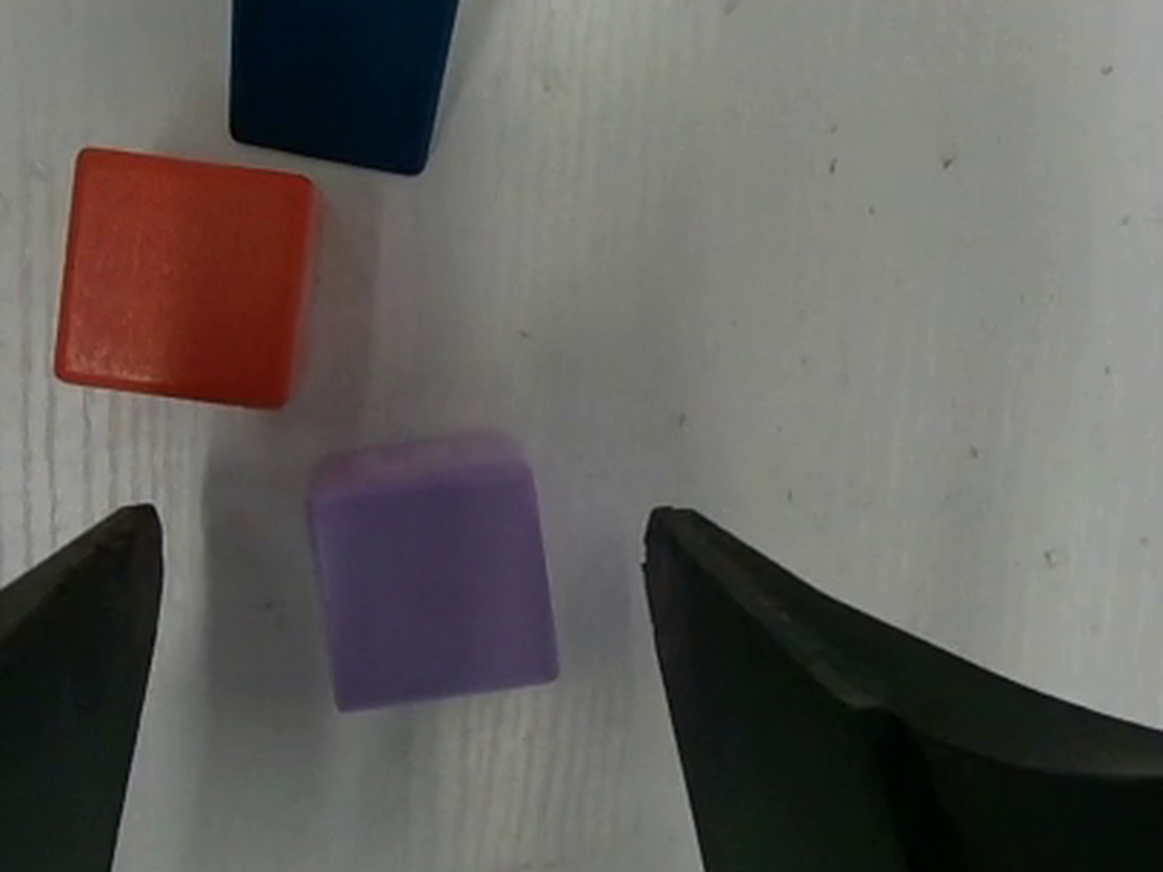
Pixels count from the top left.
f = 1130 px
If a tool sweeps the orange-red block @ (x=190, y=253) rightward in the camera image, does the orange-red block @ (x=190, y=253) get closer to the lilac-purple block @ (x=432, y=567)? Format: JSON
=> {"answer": "yes"}
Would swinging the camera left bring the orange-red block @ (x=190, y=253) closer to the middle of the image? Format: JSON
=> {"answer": "yes"}
